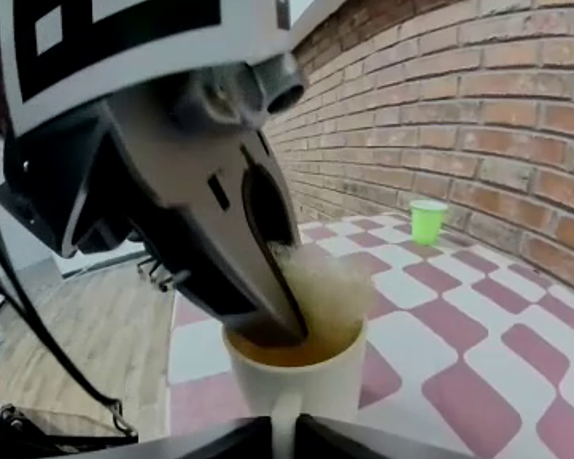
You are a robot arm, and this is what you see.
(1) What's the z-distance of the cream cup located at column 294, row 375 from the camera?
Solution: 8.9 cm
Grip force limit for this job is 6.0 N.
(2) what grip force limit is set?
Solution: 6.0 N
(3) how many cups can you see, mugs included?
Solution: two cups
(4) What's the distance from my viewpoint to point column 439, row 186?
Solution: 56.7 cm
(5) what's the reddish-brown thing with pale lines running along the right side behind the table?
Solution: It's a brick wall.
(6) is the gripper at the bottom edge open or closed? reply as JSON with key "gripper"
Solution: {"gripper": "closed"}
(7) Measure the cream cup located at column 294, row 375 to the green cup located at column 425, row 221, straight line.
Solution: 46.6 cm
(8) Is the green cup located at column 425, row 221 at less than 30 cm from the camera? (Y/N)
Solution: N
